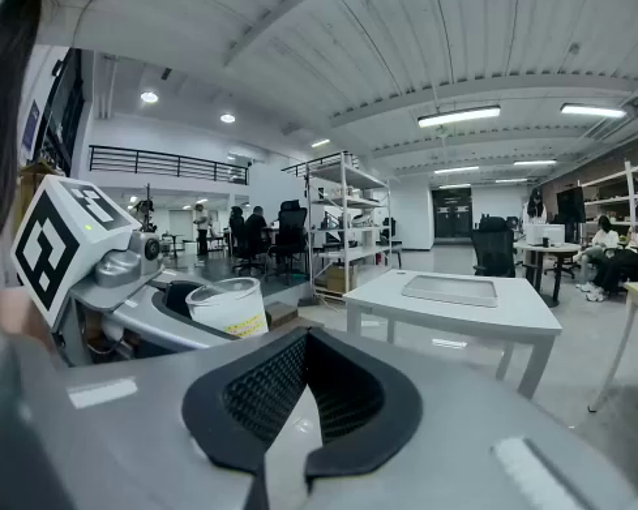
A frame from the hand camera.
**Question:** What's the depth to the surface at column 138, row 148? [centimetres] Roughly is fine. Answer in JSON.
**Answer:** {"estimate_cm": 407}

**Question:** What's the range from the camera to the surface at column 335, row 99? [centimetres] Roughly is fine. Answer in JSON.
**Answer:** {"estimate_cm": 212}

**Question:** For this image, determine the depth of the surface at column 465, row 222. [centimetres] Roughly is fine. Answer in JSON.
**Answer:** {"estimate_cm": 547}

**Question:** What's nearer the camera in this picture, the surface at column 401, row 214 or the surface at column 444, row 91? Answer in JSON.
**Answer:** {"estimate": "surface at column 444, row 91"}

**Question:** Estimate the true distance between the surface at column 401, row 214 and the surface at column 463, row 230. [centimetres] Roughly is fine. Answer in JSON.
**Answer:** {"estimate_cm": 217}

